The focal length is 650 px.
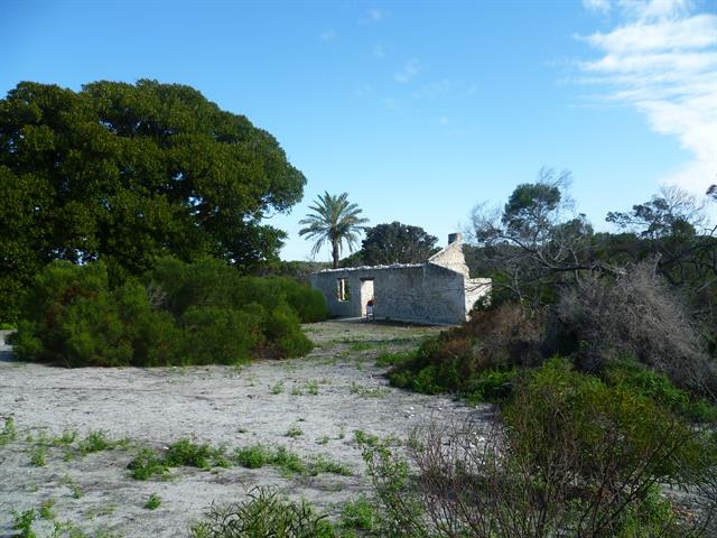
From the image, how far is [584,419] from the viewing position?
4648mm

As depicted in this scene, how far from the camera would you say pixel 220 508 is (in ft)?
15.9

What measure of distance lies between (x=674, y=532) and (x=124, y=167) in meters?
21.3

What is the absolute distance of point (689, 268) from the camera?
15.9 metres

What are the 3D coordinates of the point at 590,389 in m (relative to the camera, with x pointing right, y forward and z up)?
(2.24, 6.28, -1.16)

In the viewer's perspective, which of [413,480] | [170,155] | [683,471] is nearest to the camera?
[683,471]

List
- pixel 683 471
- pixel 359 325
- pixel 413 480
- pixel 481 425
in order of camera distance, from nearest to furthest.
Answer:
1. pixel 683 471
2. pixel 413 480
3. pixel 481 425
4. pixel 359 325

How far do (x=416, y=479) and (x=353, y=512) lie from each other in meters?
0.52

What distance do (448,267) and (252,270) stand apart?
28.8ft

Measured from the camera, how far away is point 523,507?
9.64ft

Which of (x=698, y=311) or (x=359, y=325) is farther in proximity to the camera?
(x=359, y=325)

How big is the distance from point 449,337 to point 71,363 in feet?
26.1

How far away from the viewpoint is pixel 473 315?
15594 millimetres

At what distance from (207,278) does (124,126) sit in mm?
10090

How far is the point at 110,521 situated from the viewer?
15.2ft

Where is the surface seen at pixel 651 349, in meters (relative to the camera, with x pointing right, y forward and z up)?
(4.56, 10.13, -1.25)

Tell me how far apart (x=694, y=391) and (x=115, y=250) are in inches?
708

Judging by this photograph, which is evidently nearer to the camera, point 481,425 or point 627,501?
point 627,501

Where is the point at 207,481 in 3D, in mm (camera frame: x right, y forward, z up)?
(-1302, 5621, -1834)

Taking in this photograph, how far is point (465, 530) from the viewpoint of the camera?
3.25 meters

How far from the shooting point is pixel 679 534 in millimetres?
3307

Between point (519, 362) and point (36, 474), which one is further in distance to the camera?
point (519, 362)

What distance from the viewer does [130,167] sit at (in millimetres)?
21609
